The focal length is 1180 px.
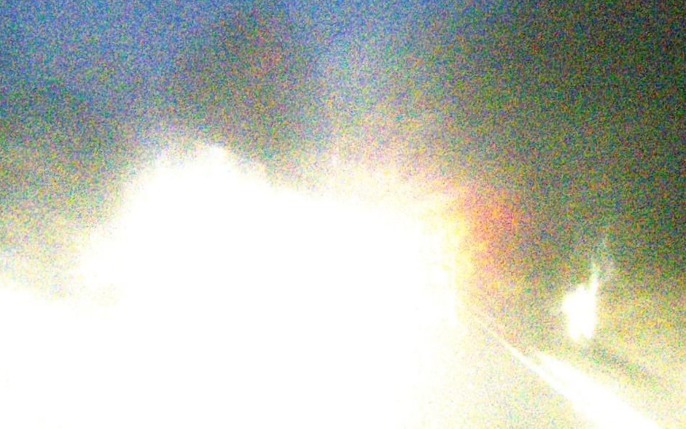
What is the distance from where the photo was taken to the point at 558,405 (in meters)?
11.7

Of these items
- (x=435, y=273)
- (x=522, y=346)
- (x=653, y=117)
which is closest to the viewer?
(x=522, y=346)

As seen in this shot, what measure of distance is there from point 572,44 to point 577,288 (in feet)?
47.2

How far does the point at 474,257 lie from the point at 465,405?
19.3 m

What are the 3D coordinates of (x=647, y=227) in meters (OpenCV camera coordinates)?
(9.21, 0.35, 35.01)

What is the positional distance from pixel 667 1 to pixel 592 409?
1626 cm

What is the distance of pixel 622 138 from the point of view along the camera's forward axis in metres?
35.9

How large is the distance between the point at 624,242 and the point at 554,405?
83.2 ft

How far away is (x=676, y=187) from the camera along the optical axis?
98.5 ft

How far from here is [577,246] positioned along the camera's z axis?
19.0m

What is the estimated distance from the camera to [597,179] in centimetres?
4044

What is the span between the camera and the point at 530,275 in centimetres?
1916

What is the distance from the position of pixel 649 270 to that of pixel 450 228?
6749mm

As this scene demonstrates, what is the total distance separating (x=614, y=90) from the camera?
3546 cm

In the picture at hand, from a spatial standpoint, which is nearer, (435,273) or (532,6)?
(435,273)

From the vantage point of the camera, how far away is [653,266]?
1341 inches

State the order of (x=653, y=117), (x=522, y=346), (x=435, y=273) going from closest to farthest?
(x=522, y=346), (x=435, y=273), (x=653, y=117)

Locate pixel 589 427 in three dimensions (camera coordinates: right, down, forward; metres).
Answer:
(2.12, 1.74, 9.96)

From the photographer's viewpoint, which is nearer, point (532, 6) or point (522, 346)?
point (522, 346)

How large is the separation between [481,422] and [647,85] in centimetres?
2711

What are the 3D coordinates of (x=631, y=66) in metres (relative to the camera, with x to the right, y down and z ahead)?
(8.68, -4.26, 35.01)

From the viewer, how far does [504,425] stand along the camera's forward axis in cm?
1024
